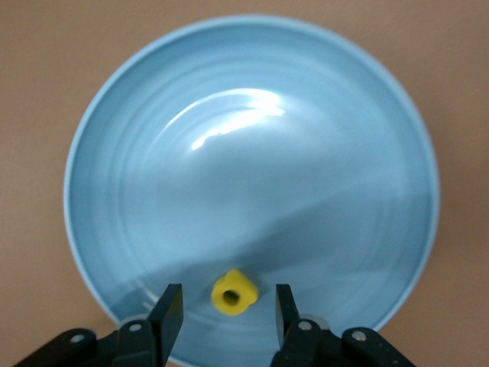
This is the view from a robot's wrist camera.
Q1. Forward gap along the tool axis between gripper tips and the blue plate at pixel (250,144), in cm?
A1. 1.3 cm ahead.

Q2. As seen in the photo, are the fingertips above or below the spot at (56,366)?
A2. In the photo, the fingertips are above the spot at (56,366).

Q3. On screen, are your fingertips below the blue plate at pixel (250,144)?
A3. Yes.

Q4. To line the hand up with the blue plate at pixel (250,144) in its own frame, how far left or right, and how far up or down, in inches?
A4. The gripper should go 0.5 in right and 3.4 in up.

